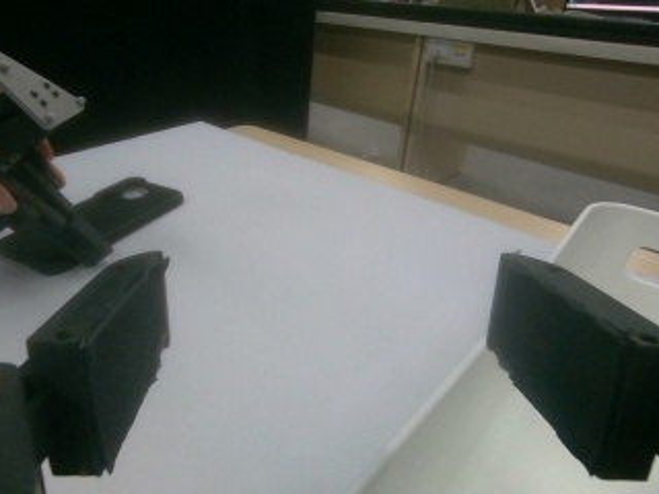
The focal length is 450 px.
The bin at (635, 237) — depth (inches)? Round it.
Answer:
11 in
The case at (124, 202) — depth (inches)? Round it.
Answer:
17 in
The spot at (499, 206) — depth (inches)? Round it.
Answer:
21 in
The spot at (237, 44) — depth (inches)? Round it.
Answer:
60 in
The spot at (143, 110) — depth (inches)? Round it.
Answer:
54 in
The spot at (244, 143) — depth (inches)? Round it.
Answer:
24 in
